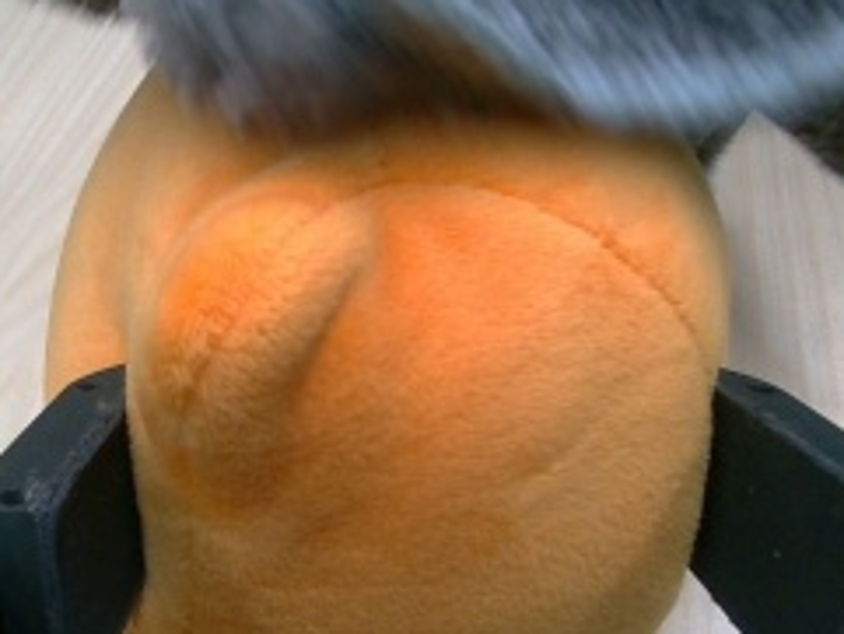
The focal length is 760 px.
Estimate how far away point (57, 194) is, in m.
0.287
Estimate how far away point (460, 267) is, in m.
0.067
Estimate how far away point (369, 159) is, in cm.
6.9
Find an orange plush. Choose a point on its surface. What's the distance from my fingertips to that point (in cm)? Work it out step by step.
Where the fingertips would meet: pixel (411, 411), depth: about 11.4 cm
Orange plush: pixel (404, 302), depth: about 6.6 cm
Forward = object depth - fingertip depth = 6.6 - 11.4 = -4.8 cm
Right of the fingertips: about -0.5 cm
Down from the fingertips: about -1.3 cm
Total distance = sqrt(forward^2 + right^2 + down^2) = sqrt((-4.8)^2 + (-0.5)^2 + (-1.3)^2) = 5.0 cm
